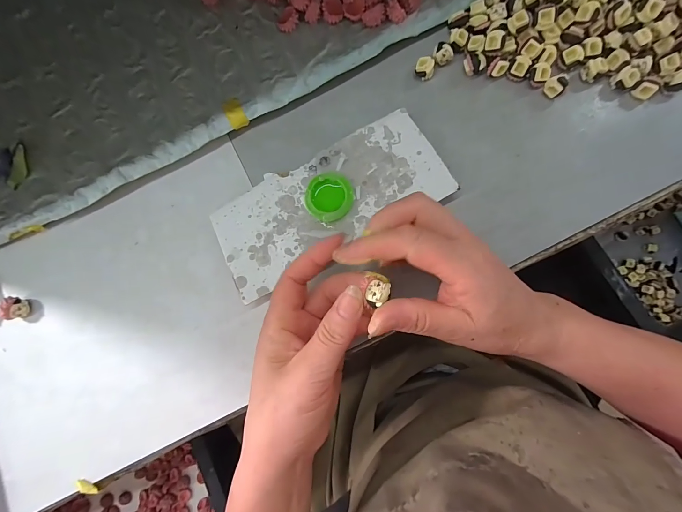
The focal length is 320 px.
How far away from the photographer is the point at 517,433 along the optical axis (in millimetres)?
206

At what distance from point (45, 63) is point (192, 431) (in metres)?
0.385

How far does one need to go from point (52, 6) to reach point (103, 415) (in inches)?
16.20

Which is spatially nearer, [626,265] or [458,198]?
[458,198]

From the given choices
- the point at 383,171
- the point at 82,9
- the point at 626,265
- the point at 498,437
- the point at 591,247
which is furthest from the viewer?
the point at 626,265

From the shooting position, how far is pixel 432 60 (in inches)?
10.61

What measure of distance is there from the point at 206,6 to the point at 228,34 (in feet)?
0.137

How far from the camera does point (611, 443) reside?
0.187 meters

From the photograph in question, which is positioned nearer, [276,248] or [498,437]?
[498,437]

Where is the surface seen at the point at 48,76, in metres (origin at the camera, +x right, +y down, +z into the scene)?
(-0.293, -0.180, 0.317)

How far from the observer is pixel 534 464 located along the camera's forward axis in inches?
7.34

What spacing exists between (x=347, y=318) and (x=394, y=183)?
0.123m

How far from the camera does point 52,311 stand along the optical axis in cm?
29.1

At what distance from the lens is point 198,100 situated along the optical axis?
290 mm

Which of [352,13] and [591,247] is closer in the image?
[352,13]

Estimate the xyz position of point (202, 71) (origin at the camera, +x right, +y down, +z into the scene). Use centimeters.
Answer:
(-12.9, -17.2, 29.6)

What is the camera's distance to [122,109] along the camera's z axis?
0.299m

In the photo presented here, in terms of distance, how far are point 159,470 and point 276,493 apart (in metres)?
0.510

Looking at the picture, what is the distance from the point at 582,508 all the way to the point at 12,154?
0.510 metres

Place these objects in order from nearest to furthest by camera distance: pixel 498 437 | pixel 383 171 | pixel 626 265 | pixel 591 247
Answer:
1. pixel 498 437
2. pixel 383 171
3. pixel 591 247
4. pixel 626 265

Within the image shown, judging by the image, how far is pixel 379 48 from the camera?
279 millimetres

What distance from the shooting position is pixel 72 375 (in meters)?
0.280

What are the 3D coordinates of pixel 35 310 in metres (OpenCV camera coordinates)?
(-0.283, 0.050, 0.294)
